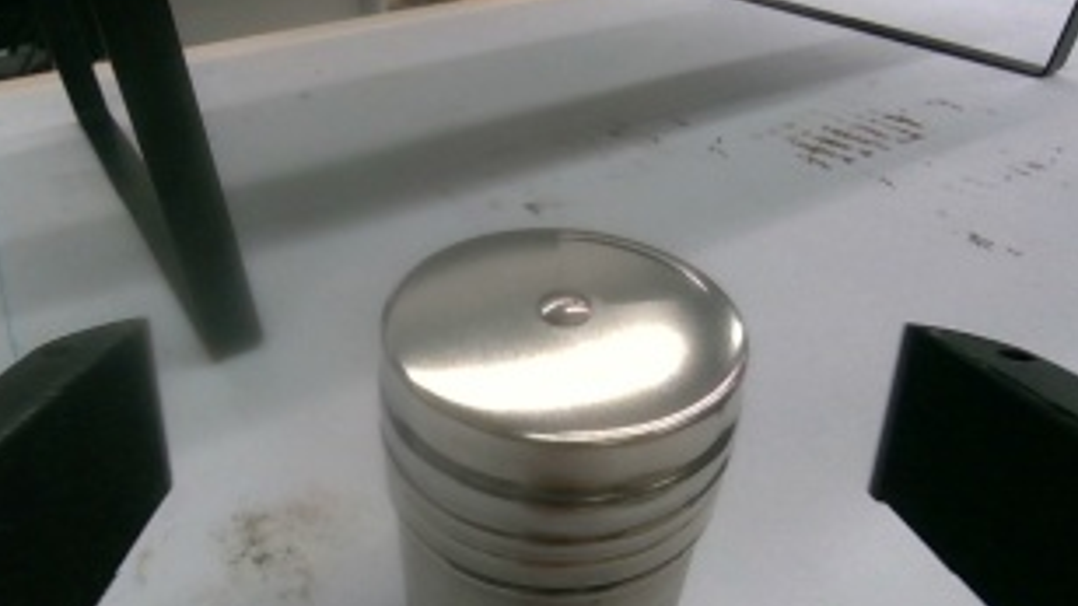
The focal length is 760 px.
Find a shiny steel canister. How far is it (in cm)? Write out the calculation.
Position in the image: (561, 373)
Endpoints: (390, 486), (715, 486)
Span in pixels = 715 - 390 = 325 px
Actual span ~ 3.6 cm
Distance = focal length * actual span / span in pixels = 760 * 3.6 / 325 = 8.4 cm
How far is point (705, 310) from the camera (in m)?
0.09
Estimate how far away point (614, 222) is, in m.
0.26
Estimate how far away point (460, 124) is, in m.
0.33
